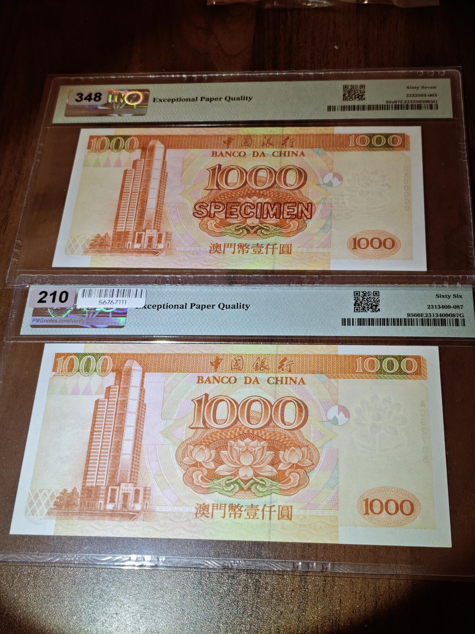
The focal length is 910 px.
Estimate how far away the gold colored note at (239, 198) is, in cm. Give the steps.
Edge pixels: (66, 198), (424, 198)
True span ≈ 16.3 cm
Span in the image = 424 - 66 = 358 px
Distance = focal length × true span / span in the image = 910 × 16.3 / 358 = 41.4 cm
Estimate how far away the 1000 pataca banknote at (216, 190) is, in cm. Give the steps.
Edge pixels: (66, 197), (422, 197)
True span ≈ 16.3 cm
Span in the image = 422 - 66 = 356 px
Distance = focal length × true span / span in the image = 910 × 16.3 / 356 = 41.7 cm
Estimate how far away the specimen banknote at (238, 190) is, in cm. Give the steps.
Edge pixels: (66, 197), (422, 197)
True span ≈ 16.2 cm
Span in the image = 422 - 66 = 356 px
Distance = focal length × true span / span in the image = 910 × 16.2 / 356 = 41.4 cm
